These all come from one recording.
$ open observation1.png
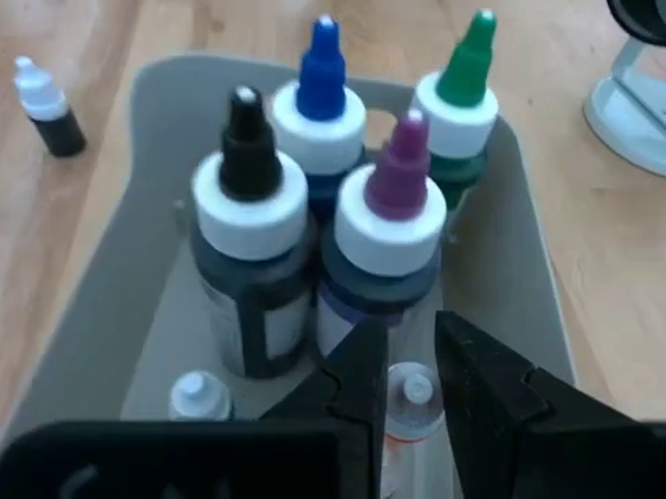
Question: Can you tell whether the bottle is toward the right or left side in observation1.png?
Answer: left

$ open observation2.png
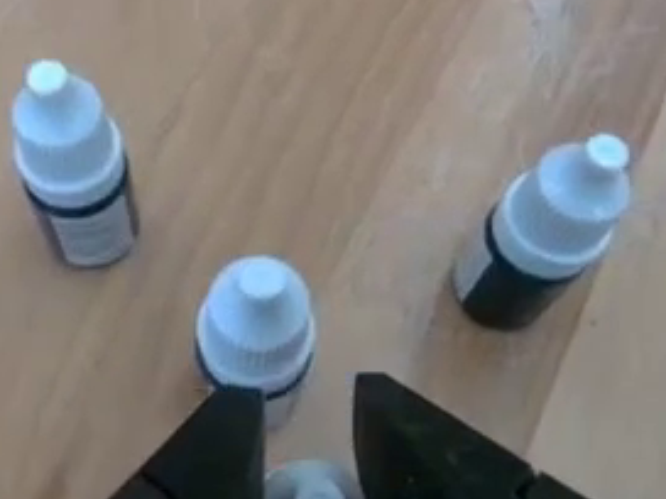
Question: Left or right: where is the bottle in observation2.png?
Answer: left

